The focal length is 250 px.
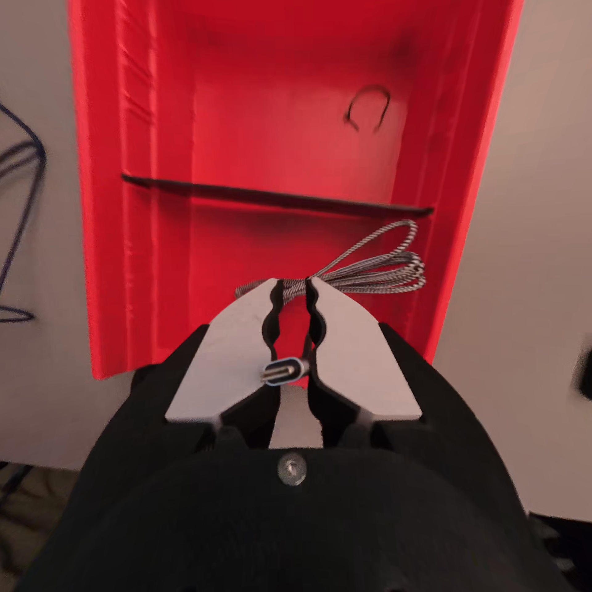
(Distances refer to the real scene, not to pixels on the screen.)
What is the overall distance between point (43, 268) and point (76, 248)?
0.154 feet

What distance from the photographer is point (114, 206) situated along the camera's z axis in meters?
0.160

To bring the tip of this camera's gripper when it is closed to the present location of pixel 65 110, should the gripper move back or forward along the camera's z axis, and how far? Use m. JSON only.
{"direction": "forward", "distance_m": 0.088}

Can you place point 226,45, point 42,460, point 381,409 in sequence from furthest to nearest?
1. point 42,460
2. point 226,45
3. point 381,409

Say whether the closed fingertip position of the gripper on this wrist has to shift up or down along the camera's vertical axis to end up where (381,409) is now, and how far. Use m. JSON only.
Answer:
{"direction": "down", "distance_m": 0.037}

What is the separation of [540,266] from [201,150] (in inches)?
12.77

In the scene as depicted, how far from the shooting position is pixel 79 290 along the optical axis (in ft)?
0.887

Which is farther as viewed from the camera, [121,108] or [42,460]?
[42,460]

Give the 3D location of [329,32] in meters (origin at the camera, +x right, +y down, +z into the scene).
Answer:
(0.026, -0.203, 0.191)

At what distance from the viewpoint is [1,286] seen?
263 millimetres

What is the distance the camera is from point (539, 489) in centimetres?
27.1

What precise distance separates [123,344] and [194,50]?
248 mm

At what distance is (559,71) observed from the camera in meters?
0.194

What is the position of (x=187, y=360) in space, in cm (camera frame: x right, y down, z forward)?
(-3.5, 2.1, 8.0)

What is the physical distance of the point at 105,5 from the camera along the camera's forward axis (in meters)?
0.137

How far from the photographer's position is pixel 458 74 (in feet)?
0.464

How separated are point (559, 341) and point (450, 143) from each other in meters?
0.227

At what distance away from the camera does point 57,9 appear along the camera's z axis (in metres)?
0.216

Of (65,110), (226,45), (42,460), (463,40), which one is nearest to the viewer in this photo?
(463,40)

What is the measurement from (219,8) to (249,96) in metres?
0.052

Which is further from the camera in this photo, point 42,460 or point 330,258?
point 42,460

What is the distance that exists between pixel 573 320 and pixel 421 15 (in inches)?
11.09

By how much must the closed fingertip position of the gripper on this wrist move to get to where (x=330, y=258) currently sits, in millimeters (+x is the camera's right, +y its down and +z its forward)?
(34, -28, 91)

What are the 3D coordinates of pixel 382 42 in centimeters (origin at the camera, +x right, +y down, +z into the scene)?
(6.8, -19.9, 19.5)

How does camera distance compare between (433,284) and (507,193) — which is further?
(507,193)

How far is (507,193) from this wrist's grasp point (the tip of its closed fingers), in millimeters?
212

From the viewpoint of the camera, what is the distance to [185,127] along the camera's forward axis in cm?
21.2
